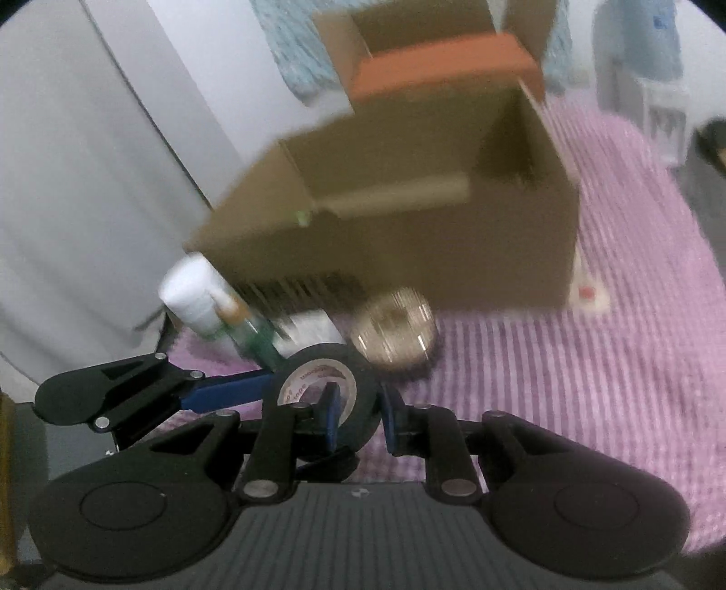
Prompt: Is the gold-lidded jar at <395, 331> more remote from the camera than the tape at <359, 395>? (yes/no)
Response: yes

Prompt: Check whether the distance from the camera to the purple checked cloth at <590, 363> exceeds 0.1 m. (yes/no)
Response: yes

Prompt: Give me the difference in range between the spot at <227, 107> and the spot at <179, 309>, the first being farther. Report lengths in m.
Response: 0.689 m

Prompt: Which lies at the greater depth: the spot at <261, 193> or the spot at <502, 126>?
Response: the spot at <261, 193>

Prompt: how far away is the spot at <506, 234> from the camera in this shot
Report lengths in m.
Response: 0.168 m

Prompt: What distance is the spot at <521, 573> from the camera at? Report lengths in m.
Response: 0.034 m

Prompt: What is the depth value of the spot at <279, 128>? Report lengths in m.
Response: 1.162 m

